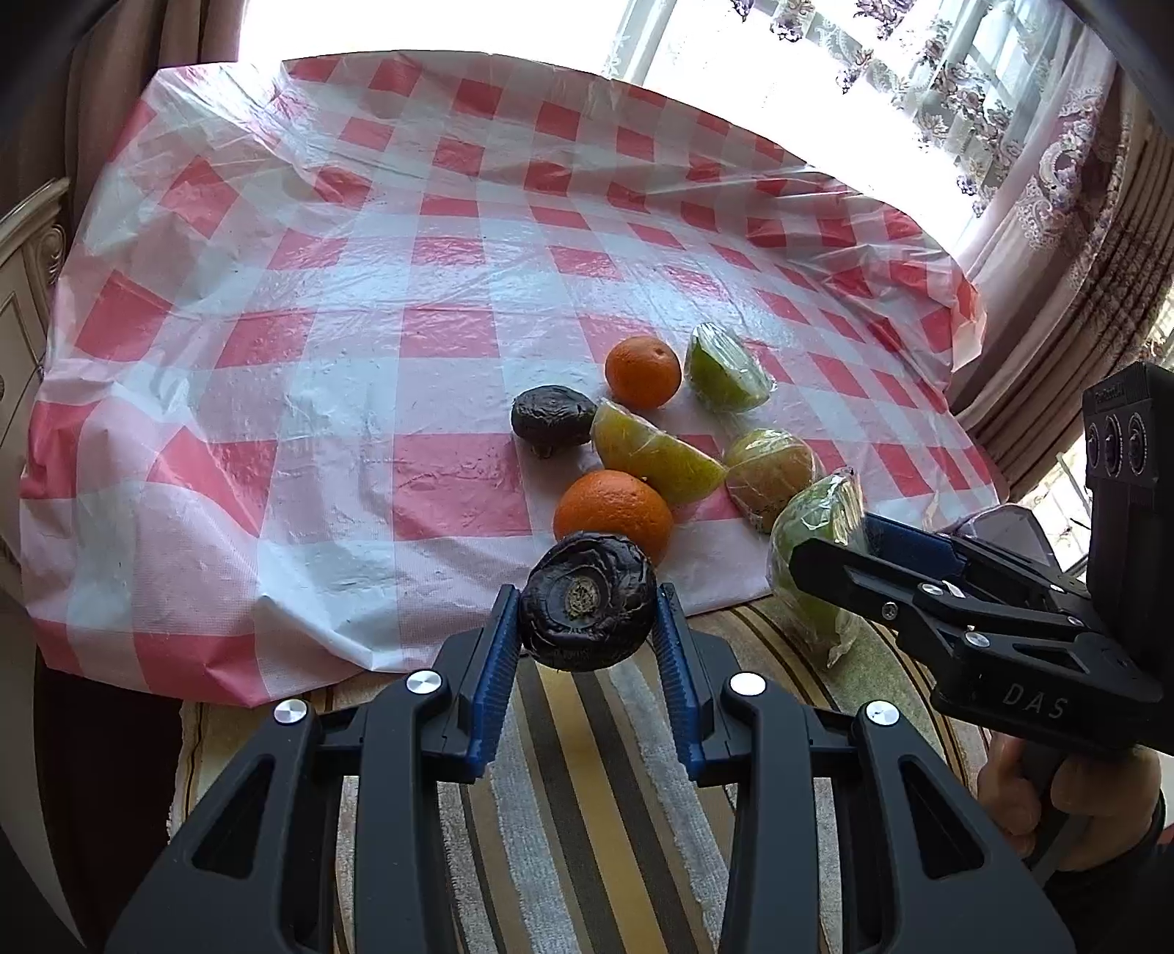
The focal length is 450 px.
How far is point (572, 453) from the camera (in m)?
0.214
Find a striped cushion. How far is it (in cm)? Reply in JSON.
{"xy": [585, 842], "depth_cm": 9.7}
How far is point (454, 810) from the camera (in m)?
0.101
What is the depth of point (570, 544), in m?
0.123
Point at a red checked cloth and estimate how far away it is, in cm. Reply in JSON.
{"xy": [323, 266], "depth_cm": 25.5}
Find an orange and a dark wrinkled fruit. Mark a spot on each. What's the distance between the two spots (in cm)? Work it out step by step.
Orange: at (605, 501), depth ≈ 15.2 cm
Dark wrinkled fruit: at (588, 597), depth ≈ 11.3 cm
Offset in the image plane ≈ 2.4 cm
Depth offset = 15.2 − 11.3 = 3.9 cm
Distance = √(offset in the image plane² + depth offset²) = √(2.4² + 3.9²) = 4.6 cm
